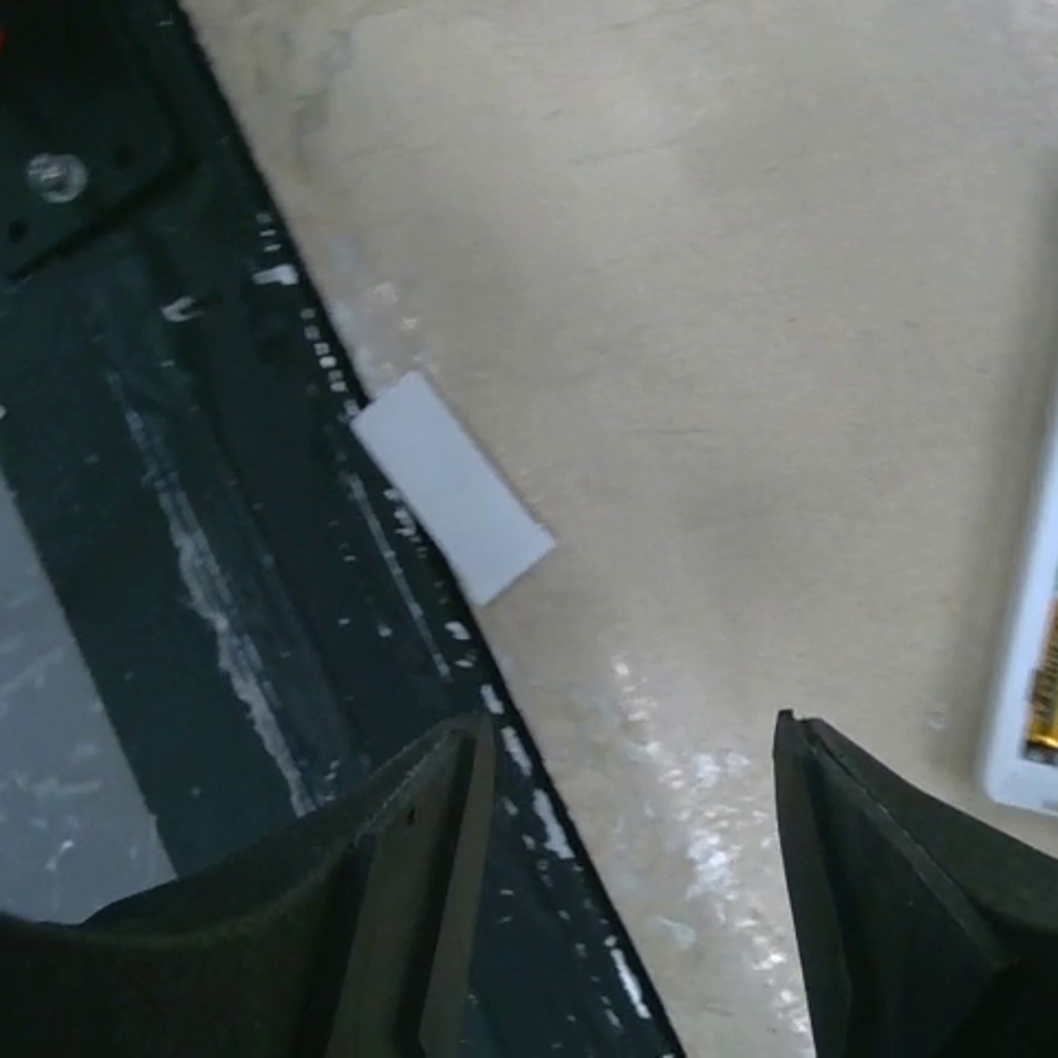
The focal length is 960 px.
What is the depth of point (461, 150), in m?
0.252
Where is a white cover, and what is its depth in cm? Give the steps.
Position in the image: (452, 486)
Endpoints: (375, 398), (520, 578)
Span in the image = sqrt((520 - 375)^2 + (578 - 398)^2) = 231 px
Actual span: about 6.3 cm
Depth = focal length * actual span / span in the image = 960 * 6.3 / 231 = 26.2 cm
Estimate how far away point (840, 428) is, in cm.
23.3
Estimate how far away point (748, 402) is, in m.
0.238
